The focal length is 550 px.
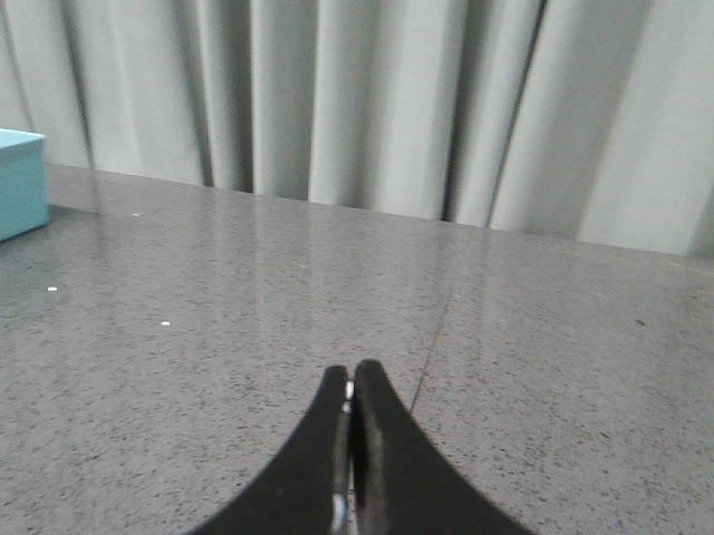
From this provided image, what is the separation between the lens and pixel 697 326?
493mm

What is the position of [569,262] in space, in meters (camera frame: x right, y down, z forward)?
(0.238, 0.009, 0.607)

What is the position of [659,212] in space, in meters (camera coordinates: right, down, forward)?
(0.360, -0.050, 0.651)

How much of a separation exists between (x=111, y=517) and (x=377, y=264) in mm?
355

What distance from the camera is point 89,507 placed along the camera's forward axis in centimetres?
29.0

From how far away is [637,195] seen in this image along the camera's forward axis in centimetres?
66.0

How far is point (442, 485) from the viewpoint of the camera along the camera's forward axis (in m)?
0.07

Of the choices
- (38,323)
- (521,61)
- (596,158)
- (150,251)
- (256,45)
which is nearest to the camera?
(38,323)

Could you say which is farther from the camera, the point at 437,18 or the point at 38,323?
the point at 437,18

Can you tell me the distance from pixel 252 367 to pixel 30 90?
676 mm

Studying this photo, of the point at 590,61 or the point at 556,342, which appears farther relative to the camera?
the point at 590,61

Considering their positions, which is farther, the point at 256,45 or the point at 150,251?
the point at 256,45

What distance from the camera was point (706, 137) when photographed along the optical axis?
1.964 ft

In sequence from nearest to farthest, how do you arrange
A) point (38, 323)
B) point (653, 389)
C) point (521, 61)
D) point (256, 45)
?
point (653, 389) < point (38, 323) < point (521, 61) < point (256, 45)

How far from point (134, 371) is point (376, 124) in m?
0.46

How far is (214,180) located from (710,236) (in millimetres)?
655

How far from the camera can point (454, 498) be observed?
0.07m

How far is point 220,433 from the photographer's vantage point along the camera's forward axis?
0.34 m

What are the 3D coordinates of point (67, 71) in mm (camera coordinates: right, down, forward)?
(-421, -269, 817)

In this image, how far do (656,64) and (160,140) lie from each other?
0.65m

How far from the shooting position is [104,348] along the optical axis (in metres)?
0.42

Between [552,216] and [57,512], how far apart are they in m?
0.61

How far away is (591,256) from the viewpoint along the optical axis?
62.6 cm
